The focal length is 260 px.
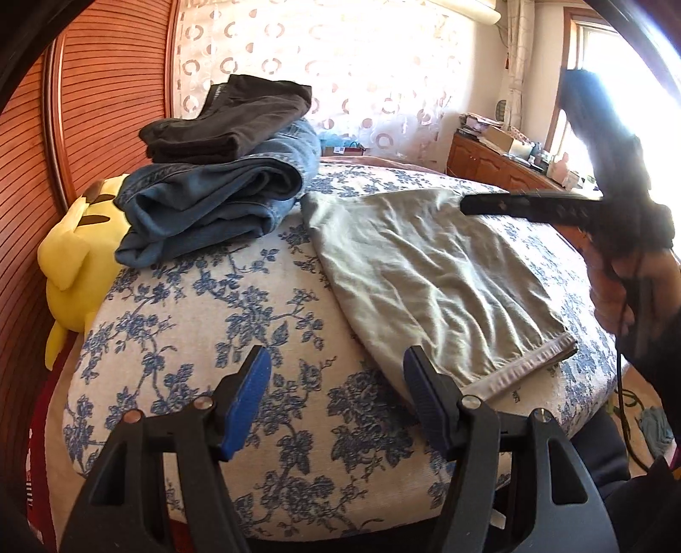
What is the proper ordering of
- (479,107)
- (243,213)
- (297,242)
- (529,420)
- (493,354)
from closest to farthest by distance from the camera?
(529,420) < (493,354) < (243,213) < (297,242) < (479,107)

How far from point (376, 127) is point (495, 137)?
0.941 metres

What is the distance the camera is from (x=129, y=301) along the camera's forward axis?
160 mm

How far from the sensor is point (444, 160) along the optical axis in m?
2.038

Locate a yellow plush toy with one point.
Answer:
[77,255]

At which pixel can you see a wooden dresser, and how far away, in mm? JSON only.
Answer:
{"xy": [498, 165], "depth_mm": 1466}

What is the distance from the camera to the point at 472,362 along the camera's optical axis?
0.141 meters

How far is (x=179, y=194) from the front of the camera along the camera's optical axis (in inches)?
6.47

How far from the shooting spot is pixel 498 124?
1.552 meters

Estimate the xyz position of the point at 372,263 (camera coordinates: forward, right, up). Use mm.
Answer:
(222, 29, 17)

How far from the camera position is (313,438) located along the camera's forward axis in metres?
0.116

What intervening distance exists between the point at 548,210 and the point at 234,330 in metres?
0.206

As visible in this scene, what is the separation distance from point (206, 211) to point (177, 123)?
114 millimetres

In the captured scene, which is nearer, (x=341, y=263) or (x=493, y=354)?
(x=493, y=354)

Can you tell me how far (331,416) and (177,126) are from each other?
0.866 feet

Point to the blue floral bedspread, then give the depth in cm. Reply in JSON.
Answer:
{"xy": [204, 323], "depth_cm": 16.0}

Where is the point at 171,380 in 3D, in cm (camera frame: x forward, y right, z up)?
(12.5, -10.0, -5.9)

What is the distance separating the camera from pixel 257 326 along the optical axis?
0.165m

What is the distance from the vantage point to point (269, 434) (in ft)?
0.375

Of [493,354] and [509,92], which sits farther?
[509,92]
